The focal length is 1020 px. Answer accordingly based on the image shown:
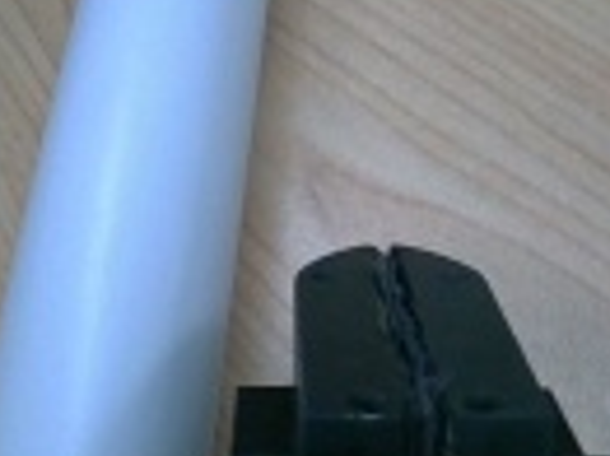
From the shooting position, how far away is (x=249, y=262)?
0.129 metres

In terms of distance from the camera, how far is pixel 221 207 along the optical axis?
0.122m

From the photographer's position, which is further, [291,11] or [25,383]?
[291,11]

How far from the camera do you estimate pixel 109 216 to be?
116 mm

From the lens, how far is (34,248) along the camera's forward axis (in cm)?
11.9

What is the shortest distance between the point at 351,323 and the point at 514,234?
41 mm

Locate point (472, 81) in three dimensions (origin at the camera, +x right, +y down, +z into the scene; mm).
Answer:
(23, -20, 137)

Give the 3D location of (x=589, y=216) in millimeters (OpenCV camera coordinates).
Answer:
(35, -1, 124)

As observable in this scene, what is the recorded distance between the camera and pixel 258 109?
0.141 metres

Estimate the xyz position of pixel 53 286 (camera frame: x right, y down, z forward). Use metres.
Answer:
(-0.028, 0.007, 0.114)

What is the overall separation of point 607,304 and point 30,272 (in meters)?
0.067

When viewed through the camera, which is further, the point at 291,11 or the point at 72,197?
the point at 291,11

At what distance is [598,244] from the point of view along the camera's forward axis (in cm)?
12.2

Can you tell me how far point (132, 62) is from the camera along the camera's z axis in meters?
0.125

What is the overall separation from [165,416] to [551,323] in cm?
5.0

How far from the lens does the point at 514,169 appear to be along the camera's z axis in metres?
0.129

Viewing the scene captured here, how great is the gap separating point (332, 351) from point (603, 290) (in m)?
0.046

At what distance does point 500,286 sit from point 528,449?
4.7 cm

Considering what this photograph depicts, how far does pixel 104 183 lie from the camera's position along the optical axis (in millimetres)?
118

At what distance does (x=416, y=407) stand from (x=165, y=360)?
0.099 ft
